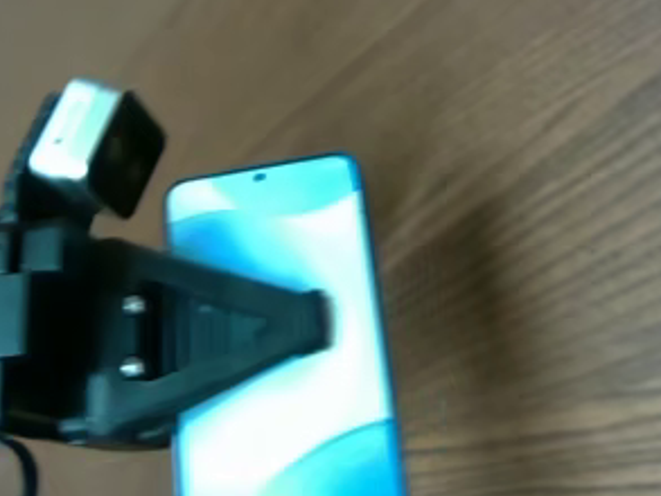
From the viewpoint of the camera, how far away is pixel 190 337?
0.808 feet

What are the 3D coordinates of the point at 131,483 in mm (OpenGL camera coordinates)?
(-162, -194, -599)

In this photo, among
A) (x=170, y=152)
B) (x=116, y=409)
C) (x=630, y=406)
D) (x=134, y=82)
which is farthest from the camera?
(x=134, y=82)

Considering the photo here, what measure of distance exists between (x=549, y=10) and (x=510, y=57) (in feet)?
0.085

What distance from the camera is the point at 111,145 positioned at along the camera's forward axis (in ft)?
0.923

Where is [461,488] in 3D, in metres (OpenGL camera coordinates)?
(0.061, -0.111, -0.331)

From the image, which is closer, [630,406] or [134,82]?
[630,406]

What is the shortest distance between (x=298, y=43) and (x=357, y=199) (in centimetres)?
23.0

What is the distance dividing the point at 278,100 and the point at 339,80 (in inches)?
2.45

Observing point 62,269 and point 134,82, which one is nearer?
point 62,269

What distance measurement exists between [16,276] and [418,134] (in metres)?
0.212

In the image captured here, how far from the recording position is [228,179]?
27.7cm

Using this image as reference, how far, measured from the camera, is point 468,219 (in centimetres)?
34.3

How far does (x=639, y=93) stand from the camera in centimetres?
28.2

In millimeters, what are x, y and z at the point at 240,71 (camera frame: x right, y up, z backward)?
(-62, 122, -518)

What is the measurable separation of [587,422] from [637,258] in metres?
0.068

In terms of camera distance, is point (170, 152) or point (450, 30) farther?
point (170, 152)

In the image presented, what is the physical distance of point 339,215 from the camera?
26.5cm

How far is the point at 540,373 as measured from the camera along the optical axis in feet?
0.999

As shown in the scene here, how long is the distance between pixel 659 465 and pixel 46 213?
247 mm

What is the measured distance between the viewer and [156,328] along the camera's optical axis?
0.247 meters

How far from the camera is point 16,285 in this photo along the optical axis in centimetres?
23.2

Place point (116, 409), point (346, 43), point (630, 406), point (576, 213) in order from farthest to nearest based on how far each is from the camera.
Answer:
1. point (346, 43)
2. point (576, 213)
3. point (630, 406)
4. point (116, 409)
